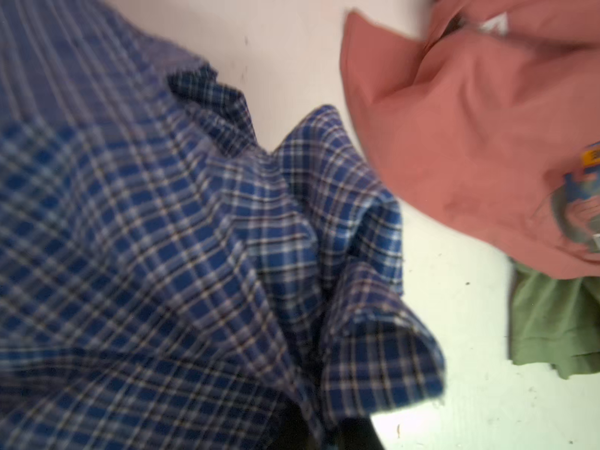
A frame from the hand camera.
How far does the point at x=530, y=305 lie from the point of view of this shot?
The point at x=530, y=305 sits about 23.0 centimeters away.
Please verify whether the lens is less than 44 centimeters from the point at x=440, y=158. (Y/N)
Y.
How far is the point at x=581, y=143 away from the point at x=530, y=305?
approx 14.5 centimeters
